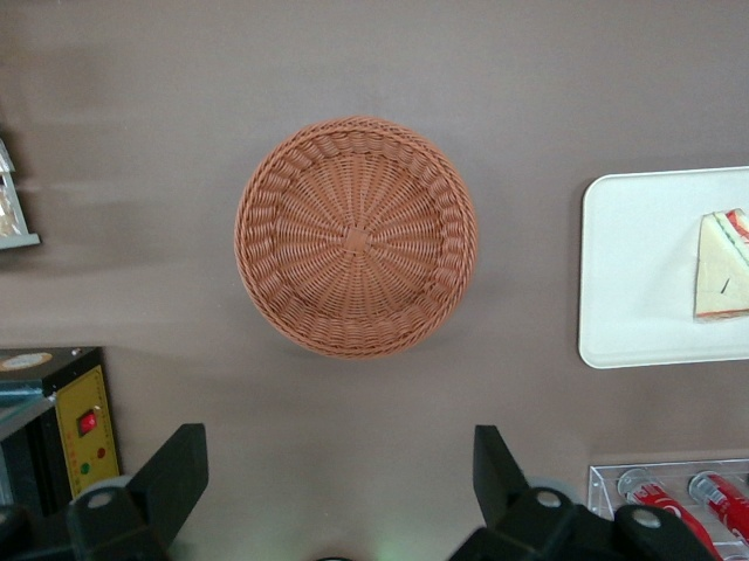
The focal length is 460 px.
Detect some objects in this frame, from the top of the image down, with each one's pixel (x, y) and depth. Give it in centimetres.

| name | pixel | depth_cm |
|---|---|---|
| white rectangular tray | [640, 233] | 60.1 |
| white rack | [14, 233] | 57.7 |
| round wicker basket | [356, 237] | 58.8 |
| cake slice | [722, 279] | 57.9 |
| black and yellow machine | [57, 441] | 53.0 |

